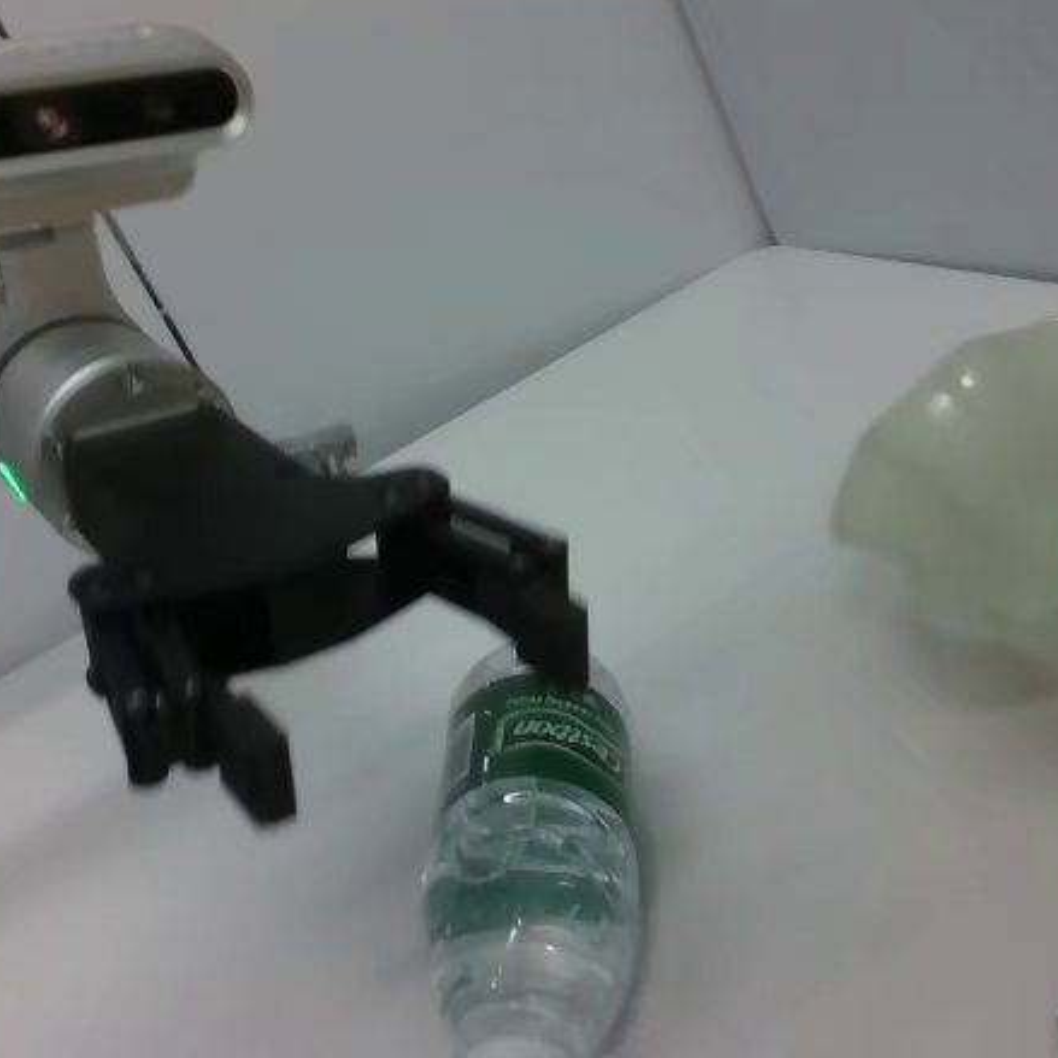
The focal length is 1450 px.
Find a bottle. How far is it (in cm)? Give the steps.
Position in the image: (536, 871)
Edges: (432, 853), (635, 853)
Size in pixels = 635 - 432 = 203 px
True size ≈ 5.6 cm
Depth = focal length · true size / size in pixels = 1450 · 5.6 / 203 = 40.0 cm
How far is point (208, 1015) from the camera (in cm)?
47.3
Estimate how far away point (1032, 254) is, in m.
0.706
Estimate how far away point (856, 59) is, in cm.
74.4
